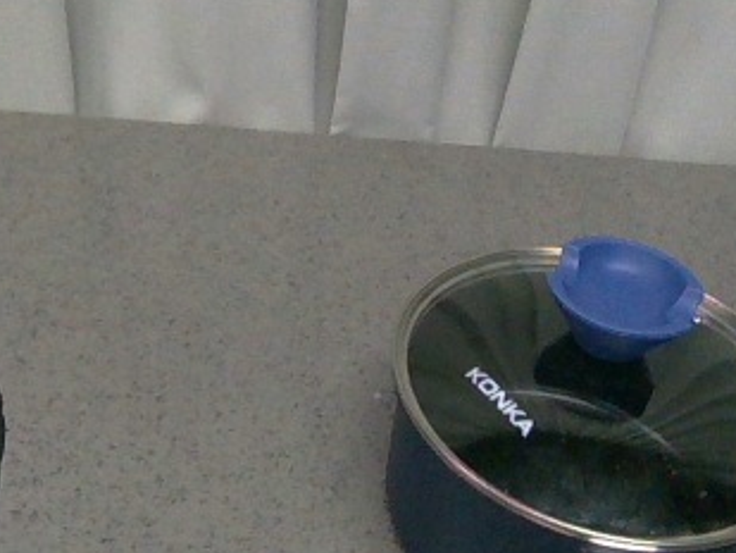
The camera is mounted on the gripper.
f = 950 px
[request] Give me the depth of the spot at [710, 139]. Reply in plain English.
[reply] Its depth is about 73.7 cm.
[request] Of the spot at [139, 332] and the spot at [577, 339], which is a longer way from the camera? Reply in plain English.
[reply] Probably the spot at [139, 332].
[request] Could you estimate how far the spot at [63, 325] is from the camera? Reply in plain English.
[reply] Looks like 52.0 cm.
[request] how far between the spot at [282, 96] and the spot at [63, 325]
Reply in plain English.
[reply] Somewhere around 26.7 cm.
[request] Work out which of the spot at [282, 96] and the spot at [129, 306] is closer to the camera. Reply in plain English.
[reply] It looks like the spot at [129, 306] is nearer.
